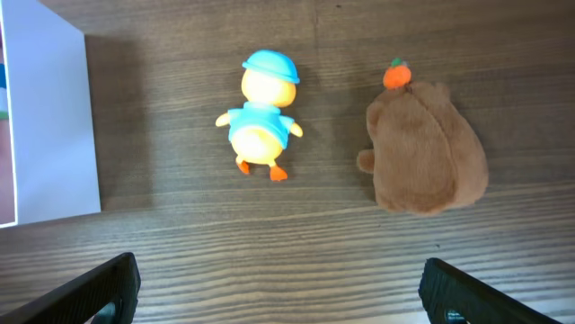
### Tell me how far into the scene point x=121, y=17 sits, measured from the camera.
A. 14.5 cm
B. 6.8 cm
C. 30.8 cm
C.

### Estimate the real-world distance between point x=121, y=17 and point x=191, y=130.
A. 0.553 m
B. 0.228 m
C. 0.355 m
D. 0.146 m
D.

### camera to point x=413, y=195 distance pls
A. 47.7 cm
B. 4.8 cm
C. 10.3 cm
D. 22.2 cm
D.

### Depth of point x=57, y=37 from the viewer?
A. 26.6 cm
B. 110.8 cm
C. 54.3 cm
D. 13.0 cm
A.

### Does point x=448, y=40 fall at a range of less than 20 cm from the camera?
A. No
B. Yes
A.

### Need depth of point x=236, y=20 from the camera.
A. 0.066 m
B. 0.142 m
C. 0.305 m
C.

